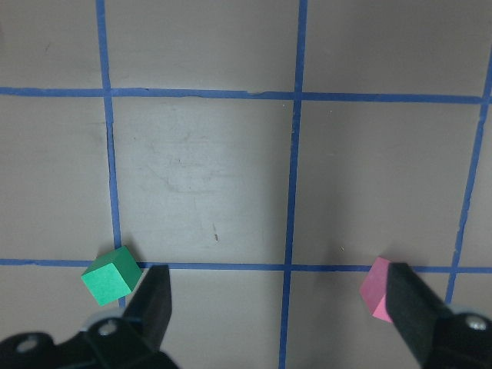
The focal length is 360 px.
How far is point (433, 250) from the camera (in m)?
0.51
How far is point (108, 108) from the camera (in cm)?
45.5
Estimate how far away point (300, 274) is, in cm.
51.8
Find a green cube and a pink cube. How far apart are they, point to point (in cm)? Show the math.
Green cube: pixel (111, 275), depth ≈ 45.8 cm
Pink cube: pixel (377, 288), depth ≈ 48.3 cm
Gap in the image plane ≈ 34.9 cm
Depth gap = 48.3 - 45.8 = 2.5 cm
Straight-line distance = sqrt(gap in the image plane^2 + depth gap^2) = sqrt(34.9^2 + 2.5^2) = 35.0 cm
